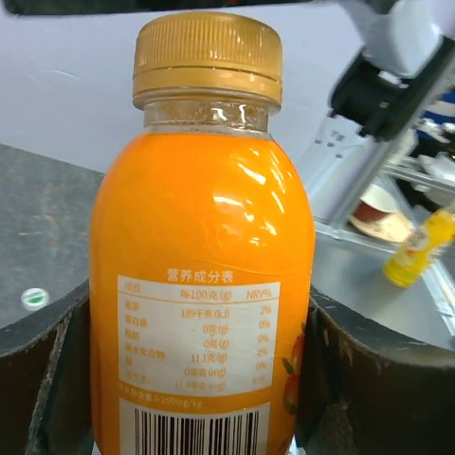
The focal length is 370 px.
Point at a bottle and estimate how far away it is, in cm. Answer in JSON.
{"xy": [202, 231], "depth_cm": 8.0}
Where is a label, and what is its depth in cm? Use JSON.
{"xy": [191, 340], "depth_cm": 8.1}
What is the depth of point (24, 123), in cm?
78.6
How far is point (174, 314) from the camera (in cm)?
8.1
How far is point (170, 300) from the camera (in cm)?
8.1
